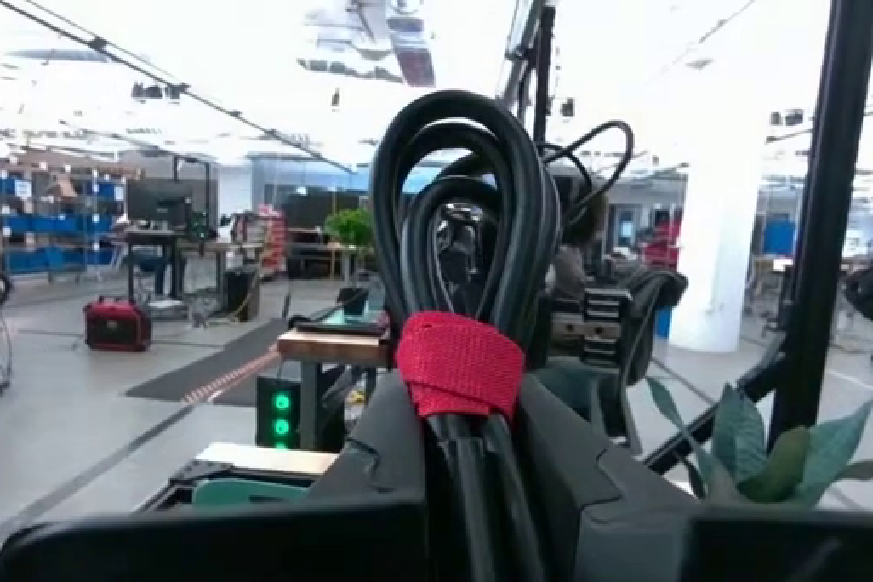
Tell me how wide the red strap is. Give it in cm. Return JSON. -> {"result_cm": 2.3}
